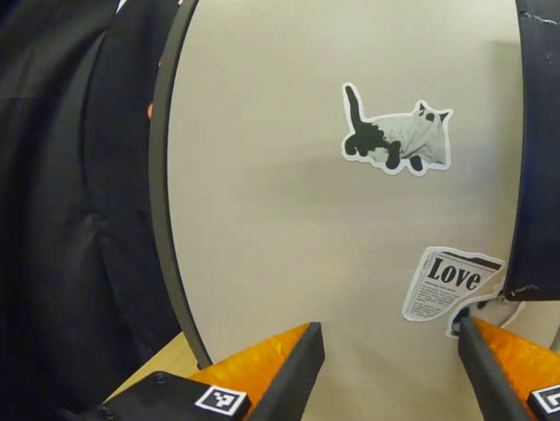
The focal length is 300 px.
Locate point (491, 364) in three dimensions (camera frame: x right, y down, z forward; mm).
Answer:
(73, 72, 79)

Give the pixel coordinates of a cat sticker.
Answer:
(398, 136)

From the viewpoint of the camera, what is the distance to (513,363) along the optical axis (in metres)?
0.07

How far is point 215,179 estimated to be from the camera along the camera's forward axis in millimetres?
183

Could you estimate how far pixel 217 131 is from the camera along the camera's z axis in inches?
6.93

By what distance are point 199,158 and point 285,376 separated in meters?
0.15

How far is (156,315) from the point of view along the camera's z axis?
2.919ft

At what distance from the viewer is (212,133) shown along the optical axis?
7.00 inches

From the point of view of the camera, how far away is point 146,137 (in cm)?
76.6

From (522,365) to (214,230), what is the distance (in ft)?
0.60

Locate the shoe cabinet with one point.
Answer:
(317,206)

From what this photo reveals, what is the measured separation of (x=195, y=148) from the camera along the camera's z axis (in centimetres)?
18.6

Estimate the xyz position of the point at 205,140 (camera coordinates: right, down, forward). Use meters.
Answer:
(-0.050, -0.048, 0.182)

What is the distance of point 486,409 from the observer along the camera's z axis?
0.07 m
